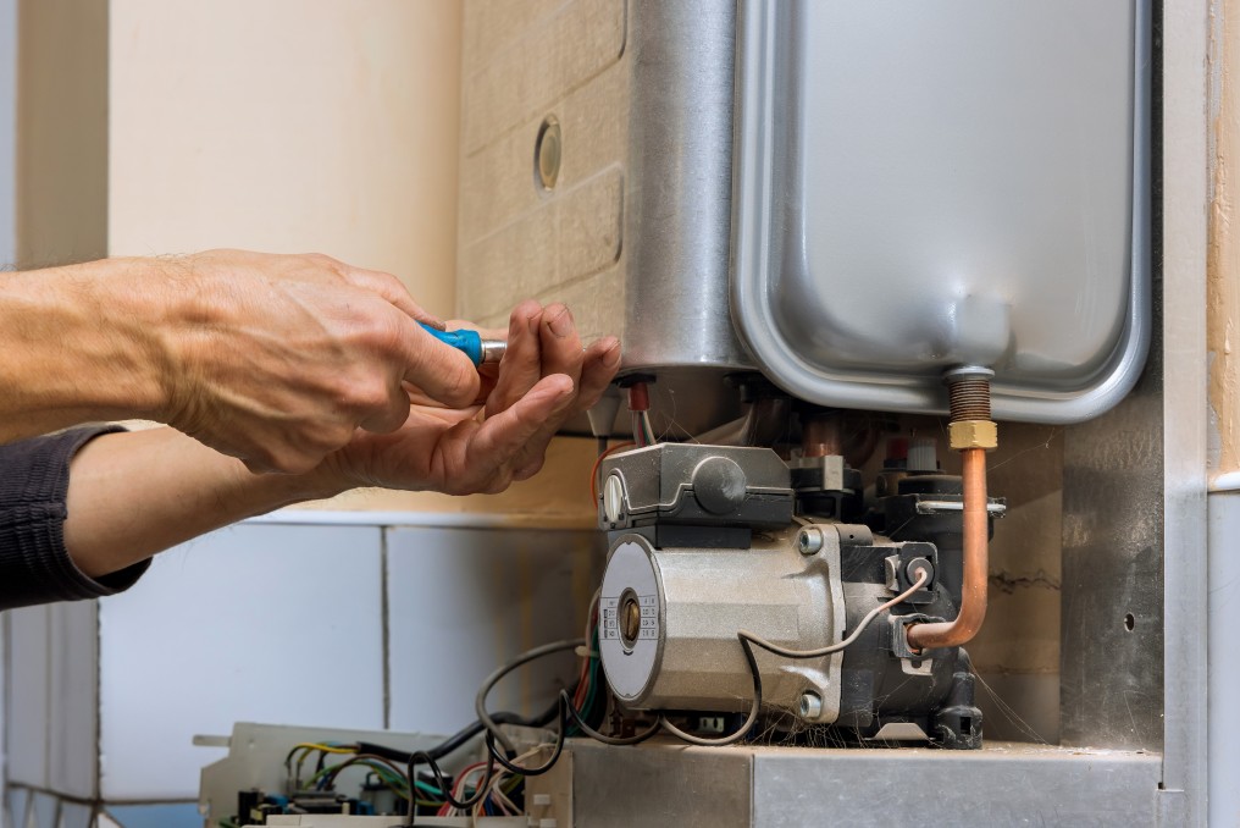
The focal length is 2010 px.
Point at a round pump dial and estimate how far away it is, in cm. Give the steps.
Position in the image: (629, 621)
Endpoints: (629, 700), (630, 540)
Size in the image = √((630 − 629)² + (700 − 540)²) = 160 px
Real size ≈ 8.6 cm
Distance = focal length × real size ÷ size in the image = 2010 × 8.6 ÷ 160 = 108.0 cm
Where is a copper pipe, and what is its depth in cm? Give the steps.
Position in the image: (973, 566)
Endpoints: (950, 645), (985, 451)
Size in the image = √((985 − 950)² + (645 − 451)²) = 197 px
Real size ≈ 10.5 cm
Distance = focal length × real size ÷ size in the image = 2010 × 10.5 ÷ 197 = 107.1 cm
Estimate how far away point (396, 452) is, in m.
1.178
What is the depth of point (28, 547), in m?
1.224
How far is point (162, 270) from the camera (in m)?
0.995
